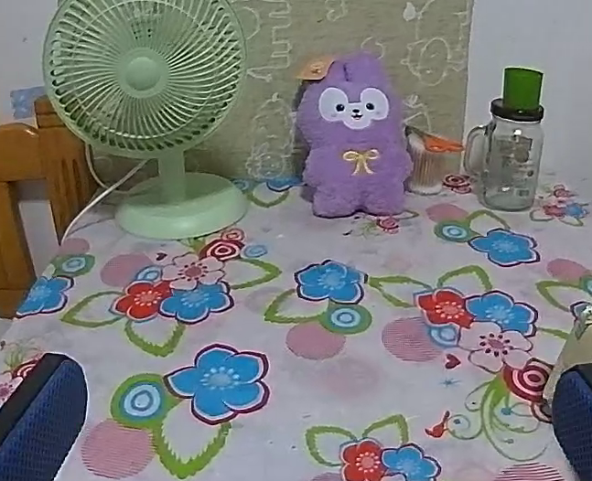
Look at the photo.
| lens-to-purple plush toy at (355, 138) distance | 69 cm. |
| sensor-to-surface at (73, 421) distance | 11 cm. |
| the green desk fan at (153, 100) depth from viewpoint | 55 cm. |
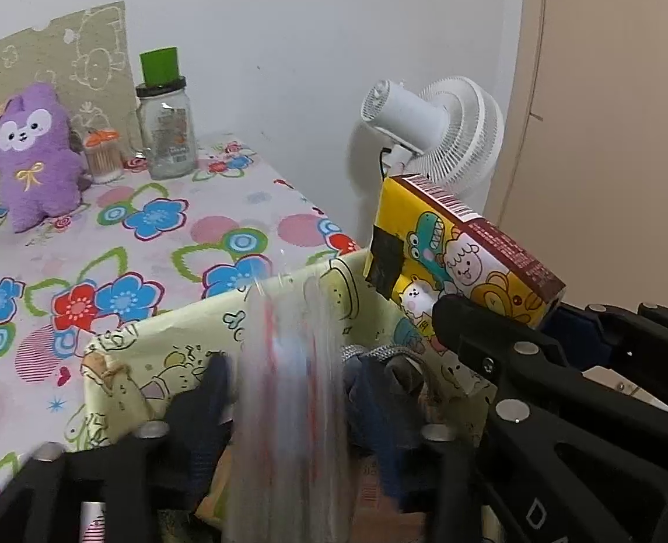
| lens-to-fabric basket at (124, 370) distance | 15 cm. |
| sensor-to-purple plush at (34, 157) distance | 34 cm. |
| the bench at (182, 236) depth from viewpoint | 36 cm. |
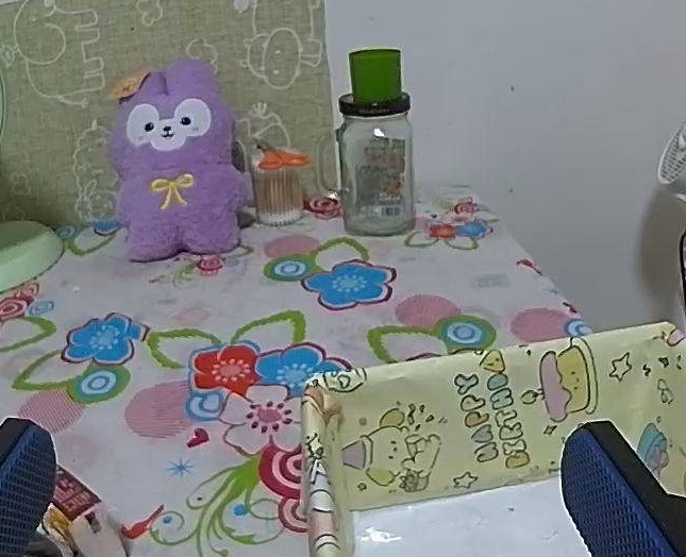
| lens-to-yellow box at (472, 442) distance | 32 cm. |
| sensor-to-surface at (366, 477) distance | 32 cm. |
| the surface at (300, 215) depth from viewpoint | 74 cm. |
